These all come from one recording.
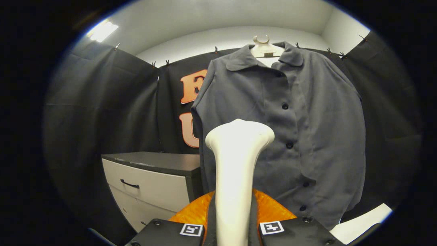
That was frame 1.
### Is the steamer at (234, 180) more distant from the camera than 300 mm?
Nope.

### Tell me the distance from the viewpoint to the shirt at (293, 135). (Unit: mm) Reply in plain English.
Close to 245 mm.

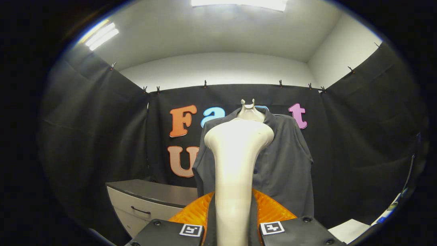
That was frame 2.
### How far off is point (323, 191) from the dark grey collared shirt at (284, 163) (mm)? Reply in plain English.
Close to 974 mm.

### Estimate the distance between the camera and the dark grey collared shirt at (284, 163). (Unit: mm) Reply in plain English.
407 mm or so.

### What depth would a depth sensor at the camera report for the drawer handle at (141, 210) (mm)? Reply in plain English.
That's 373 mm.

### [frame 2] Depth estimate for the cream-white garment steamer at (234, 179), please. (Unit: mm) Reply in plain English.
Roughly 110 mm.

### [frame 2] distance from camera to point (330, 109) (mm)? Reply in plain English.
Approximately 1000 mm.

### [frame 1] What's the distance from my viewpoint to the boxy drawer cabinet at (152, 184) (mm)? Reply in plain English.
321 mm from the camera.

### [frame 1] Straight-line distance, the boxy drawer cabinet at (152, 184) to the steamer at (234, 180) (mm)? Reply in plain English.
My estimate is 338 mm.

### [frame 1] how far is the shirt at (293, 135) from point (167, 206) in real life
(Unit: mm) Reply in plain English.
Looks like 420 mm.

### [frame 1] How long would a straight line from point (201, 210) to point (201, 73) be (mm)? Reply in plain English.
Estimated: 1185 mm.

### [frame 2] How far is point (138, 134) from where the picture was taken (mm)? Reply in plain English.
Maybe 1097 mm.

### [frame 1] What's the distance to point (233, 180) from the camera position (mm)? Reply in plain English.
Roughly 110 mm.

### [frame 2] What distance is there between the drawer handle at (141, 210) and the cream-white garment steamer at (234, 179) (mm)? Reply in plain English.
Best guess: 582 mm.

